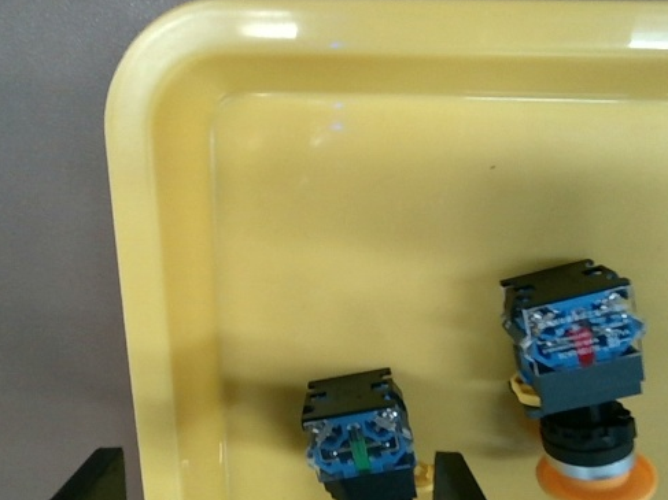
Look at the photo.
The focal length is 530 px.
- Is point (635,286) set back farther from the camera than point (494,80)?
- Yes
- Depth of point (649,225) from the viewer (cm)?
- ~18.3 centimeters
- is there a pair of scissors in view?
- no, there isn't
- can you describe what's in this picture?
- two blue and black switch-like parts sit in a shiny yellow tray on a grey surface, with dark gripper fingertips at the bottom edge.
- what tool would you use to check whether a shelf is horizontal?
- a spirit level
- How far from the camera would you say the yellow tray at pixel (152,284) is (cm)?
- ~16.4 centimeters
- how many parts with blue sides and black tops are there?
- there are two of them.
